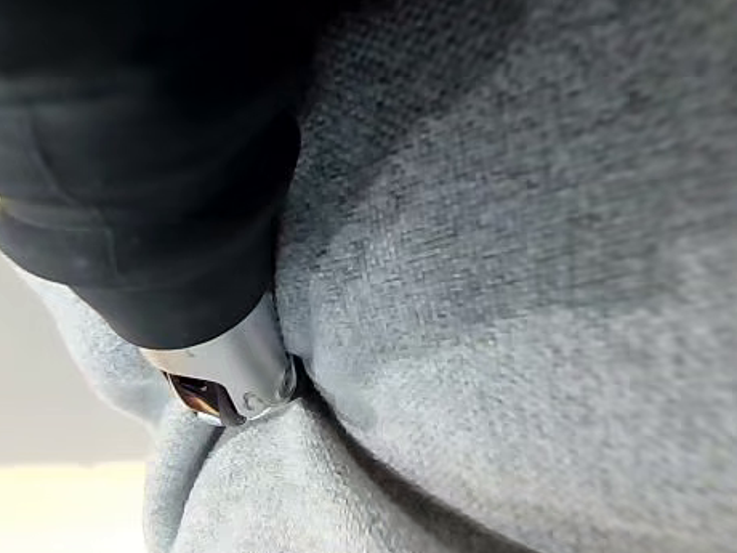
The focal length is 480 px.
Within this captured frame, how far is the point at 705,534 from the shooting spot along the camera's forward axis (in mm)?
40

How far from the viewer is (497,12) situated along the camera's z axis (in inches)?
1.63

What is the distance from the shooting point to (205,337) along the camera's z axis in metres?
0.067

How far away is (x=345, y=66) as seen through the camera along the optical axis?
5.0 centimetres

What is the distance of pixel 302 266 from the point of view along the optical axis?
64 millimetres

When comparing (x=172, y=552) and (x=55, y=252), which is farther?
(x=172, y=552)

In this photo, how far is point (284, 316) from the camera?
72mm

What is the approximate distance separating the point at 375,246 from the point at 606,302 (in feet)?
0.075

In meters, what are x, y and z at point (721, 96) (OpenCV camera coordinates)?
(0.023, -0.012, 0.035)

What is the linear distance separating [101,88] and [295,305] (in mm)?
38

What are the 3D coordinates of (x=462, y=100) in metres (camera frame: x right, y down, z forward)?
(0.008, -0.016, 0.045)

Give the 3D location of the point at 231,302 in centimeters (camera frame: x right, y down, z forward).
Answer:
(-1.9, 0.4, 6.5)

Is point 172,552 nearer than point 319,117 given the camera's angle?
No

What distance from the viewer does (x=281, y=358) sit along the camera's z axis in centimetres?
7.9

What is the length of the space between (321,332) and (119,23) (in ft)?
0.142

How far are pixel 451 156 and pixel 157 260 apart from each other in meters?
0.034

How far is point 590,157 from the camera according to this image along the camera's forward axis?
40mm

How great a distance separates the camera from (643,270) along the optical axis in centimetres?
3.9

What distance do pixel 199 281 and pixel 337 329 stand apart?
0.062ft

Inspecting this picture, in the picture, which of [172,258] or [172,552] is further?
[172,552]

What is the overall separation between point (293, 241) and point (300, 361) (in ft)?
0.092
